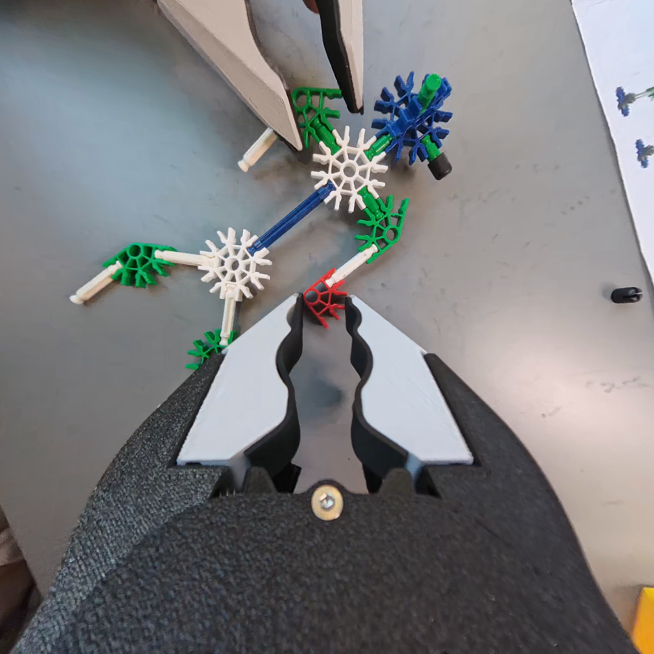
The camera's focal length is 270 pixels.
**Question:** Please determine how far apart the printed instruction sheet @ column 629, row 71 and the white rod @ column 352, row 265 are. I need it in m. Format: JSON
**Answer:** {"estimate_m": 0.191}

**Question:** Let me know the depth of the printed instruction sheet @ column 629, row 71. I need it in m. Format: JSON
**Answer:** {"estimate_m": 0.154}

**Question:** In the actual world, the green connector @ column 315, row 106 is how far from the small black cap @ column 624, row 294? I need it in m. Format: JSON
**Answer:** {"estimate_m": 0.194}

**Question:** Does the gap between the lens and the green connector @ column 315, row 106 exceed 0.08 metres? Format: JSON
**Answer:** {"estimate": true}

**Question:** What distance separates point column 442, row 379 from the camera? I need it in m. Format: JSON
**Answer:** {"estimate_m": 0.085}

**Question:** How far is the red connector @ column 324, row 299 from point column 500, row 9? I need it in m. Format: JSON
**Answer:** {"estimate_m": 0.186}

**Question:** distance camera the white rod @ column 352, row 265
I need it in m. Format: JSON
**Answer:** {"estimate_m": 0.147}

